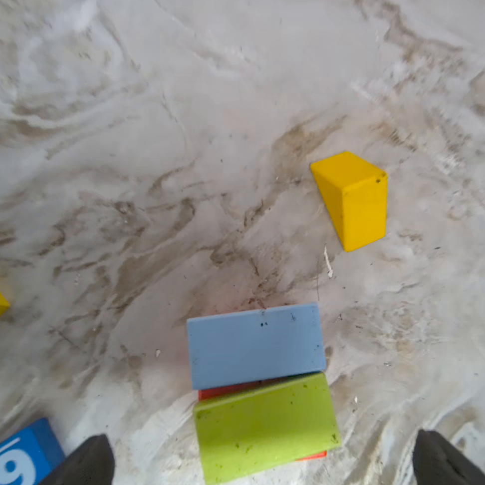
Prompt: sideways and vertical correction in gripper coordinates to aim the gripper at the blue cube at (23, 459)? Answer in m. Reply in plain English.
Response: It's 0.113 m left and 0.060 m down.

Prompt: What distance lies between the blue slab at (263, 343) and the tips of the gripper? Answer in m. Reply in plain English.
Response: It measures 0.059 m.

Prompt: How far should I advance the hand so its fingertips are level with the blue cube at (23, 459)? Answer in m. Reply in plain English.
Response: 0.044 m more.

